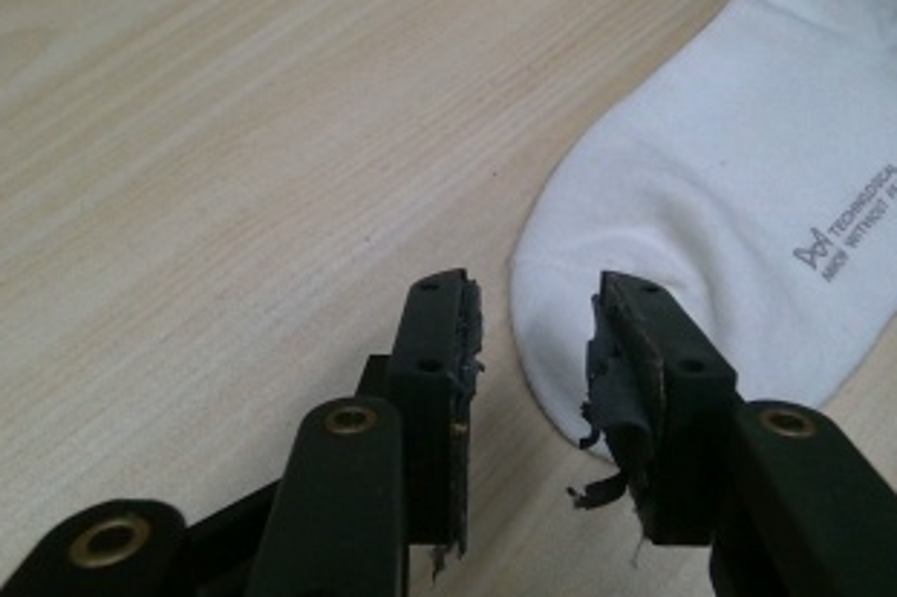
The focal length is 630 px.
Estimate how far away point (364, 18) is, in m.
0.167
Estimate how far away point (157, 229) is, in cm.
13.5
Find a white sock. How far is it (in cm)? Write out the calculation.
Position in the image: (768, 186)
Edges: (652, 79), (896, 303)
Span in pixels = √((896 - 652)² + (303 - 79)²) = 331 px
Real span ≈ 8.0 cm
Depth = focal length × real span / span in pixels = 630 × 8.0 / 331 = 15.2 cm
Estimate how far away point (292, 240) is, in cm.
13.7
